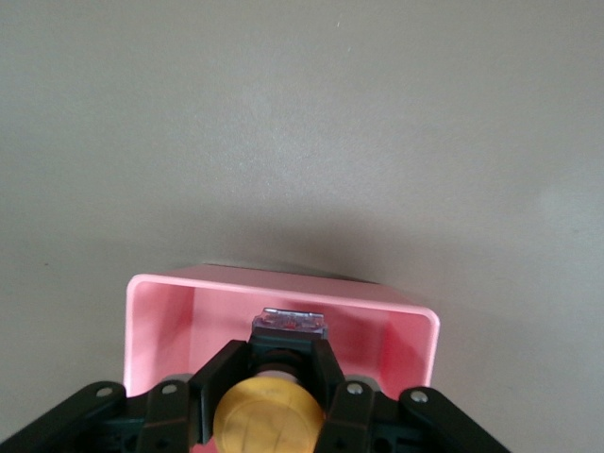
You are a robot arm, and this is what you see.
The spot at pixel (64, 93) appears at a camera distance of 0.23 m.
The spot at pixel (285, 380) appears at a camera distance of 0.12 m.
The spot at pixel (342, 218) appears at a camera distance of 0.23 m.
The spot at pixel (495, 361) appears at a camera distance of 0.23 m.
The spot at pixel (200, 183) appears at a camera distance of 0.23 m.
The spot at pixel (290, 83) appears at a camera distance of 0.23 m.
The spot at pixel (547, 46) has a depth from the camera of 0.22 m.
The spot at pixel (495, 361) and the spot at pixel (290, 83) sit about 0.22 m from each other.
